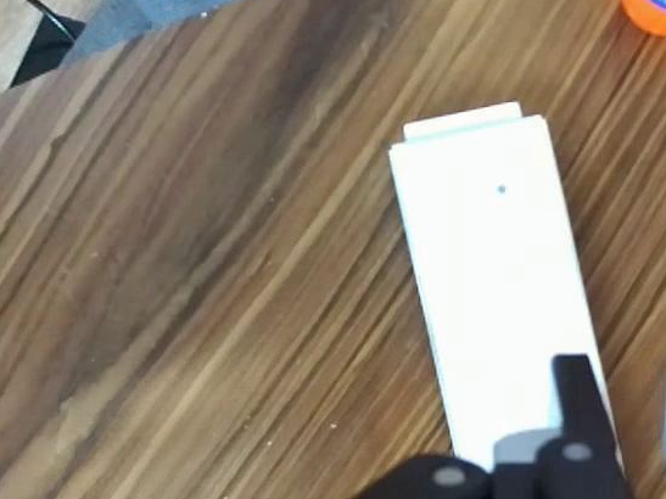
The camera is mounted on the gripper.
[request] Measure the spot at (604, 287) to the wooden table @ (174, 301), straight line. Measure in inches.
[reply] Just about 5 inches.
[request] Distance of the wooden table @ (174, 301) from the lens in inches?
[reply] That's 10 inches.
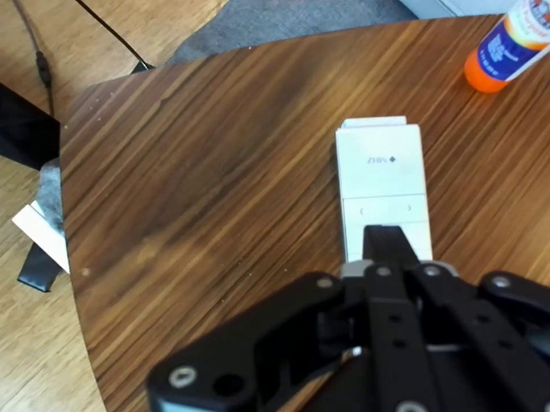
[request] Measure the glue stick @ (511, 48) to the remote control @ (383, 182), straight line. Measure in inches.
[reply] Just about 3 inches.
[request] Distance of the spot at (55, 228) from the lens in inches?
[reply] That's 31 inches.
